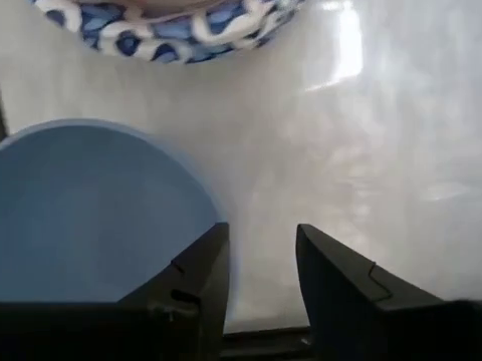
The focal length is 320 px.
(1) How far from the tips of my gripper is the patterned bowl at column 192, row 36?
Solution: 3.8 in
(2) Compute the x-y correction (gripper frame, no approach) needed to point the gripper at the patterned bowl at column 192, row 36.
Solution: left: 1.1 in, then up: 2.6 in
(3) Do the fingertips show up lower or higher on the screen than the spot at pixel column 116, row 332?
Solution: higher
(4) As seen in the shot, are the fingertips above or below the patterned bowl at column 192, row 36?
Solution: below
